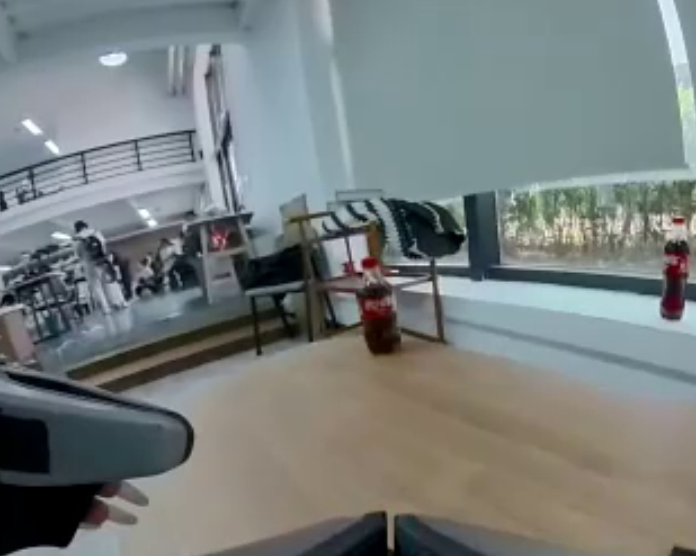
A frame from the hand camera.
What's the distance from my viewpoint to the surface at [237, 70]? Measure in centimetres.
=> 336.5
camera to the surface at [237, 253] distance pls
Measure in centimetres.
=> 330.3
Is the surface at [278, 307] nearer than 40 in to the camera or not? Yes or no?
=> no
